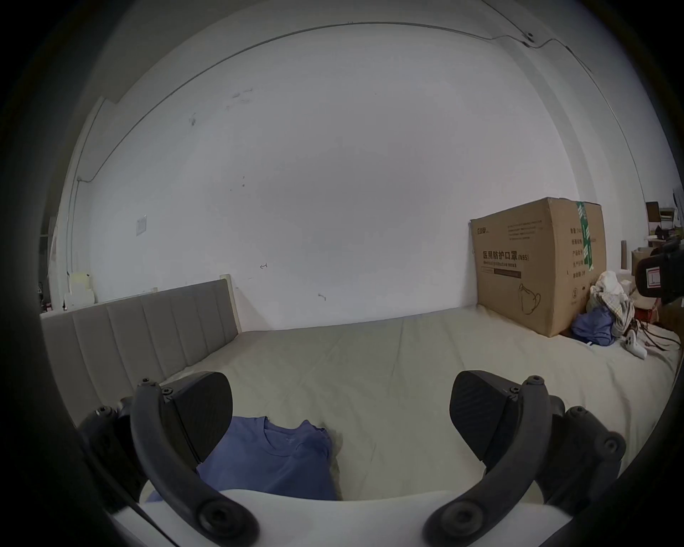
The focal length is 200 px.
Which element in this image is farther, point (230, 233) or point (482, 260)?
point (230, 233)

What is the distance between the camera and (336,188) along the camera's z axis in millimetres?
1078

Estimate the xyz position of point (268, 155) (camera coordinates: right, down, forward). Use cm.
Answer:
(-47.6, -76.0, 109.7)

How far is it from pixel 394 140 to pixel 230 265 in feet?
4.214

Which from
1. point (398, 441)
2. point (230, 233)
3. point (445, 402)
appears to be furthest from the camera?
point (230, 233)

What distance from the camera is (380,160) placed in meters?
1.036

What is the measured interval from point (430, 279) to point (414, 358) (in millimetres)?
590

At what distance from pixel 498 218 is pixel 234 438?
4.046 ft

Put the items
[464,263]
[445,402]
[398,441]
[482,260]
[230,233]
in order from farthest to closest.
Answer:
[230,233], [464,263], [482,260], [445,402], [398,441]

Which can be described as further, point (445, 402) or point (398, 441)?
point (445, 402)

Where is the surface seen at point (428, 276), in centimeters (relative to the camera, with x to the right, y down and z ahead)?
(48.4, 1.2, 107.5)

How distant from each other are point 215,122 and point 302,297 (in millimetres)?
1566

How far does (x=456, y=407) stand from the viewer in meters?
0.071

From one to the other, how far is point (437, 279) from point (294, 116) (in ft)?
4.529

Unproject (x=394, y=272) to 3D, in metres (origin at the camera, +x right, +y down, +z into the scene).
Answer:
(0.289, -0.008, 1.090)

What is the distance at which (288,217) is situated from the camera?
1119 millimetres

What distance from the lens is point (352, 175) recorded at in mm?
1061

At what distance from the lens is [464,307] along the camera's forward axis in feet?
3.310

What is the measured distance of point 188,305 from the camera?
0.775 metres

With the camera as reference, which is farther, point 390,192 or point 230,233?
point 230,233

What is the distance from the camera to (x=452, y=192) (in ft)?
3.315

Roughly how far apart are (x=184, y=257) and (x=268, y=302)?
790 millimetres

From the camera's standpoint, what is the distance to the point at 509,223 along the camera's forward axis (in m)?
0.666
